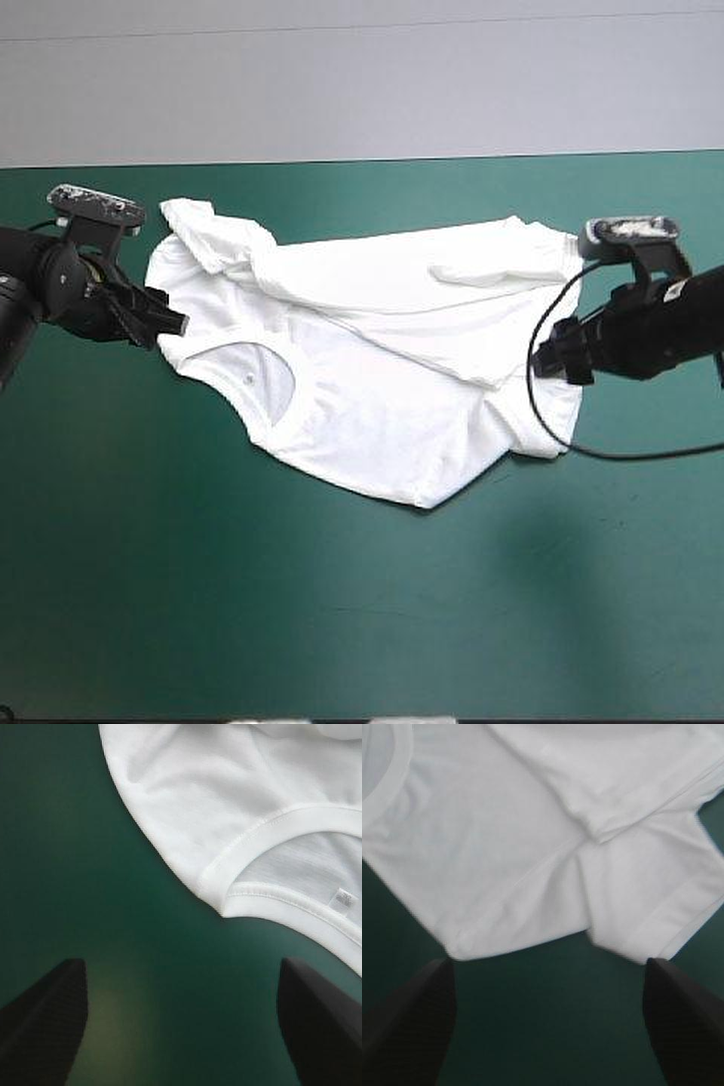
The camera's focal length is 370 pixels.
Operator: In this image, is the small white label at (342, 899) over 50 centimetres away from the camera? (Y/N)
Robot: N
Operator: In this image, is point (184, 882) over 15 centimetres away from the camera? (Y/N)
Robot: Y
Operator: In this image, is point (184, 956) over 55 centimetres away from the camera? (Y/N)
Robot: N
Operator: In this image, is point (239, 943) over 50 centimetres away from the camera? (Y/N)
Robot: N
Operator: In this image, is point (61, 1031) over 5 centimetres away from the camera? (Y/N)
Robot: Y
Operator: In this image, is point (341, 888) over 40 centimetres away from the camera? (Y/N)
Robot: N
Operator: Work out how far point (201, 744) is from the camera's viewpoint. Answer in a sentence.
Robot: That's 30.0 centimetres.
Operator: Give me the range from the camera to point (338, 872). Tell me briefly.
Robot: Around 26.8 centimetres.
